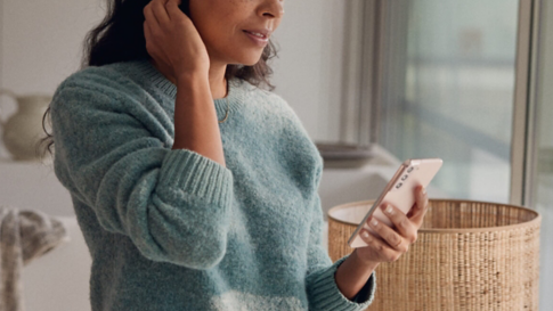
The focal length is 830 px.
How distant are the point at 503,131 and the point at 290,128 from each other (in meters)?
1.37

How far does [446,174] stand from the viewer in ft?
9.19

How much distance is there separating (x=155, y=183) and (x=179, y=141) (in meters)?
0.06

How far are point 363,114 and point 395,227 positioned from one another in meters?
3.08

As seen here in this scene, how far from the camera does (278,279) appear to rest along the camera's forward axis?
97 cm

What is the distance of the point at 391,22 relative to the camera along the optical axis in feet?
12.2

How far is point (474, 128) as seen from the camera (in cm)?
253

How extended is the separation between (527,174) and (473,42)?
812 mm

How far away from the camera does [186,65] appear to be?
902 mm

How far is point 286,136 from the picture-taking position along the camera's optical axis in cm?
105

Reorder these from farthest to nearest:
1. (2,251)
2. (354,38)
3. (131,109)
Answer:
1. (354,38)
2. (2,251)
3. (131,109)

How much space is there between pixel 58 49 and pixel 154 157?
3247 mm

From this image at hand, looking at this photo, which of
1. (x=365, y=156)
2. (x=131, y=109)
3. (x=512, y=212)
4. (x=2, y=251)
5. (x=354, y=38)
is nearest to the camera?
(x=131, y=109)

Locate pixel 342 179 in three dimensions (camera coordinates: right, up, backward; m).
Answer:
(0.23, -0.08, -2.91)

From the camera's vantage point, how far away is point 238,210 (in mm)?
945

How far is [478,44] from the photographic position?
2507mm

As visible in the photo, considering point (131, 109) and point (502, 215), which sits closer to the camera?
point (131, 109)

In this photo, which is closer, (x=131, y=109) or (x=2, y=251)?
(x=131, y=109)

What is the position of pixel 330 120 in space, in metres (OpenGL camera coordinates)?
(0.27, 0.18, -4.22)

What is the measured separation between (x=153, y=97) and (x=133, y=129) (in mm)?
81

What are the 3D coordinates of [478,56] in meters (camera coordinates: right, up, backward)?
(0.61, 0.30, -2.50)

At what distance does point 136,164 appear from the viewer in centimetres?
82

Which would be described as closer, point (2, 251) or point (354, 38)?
point (2, 251)
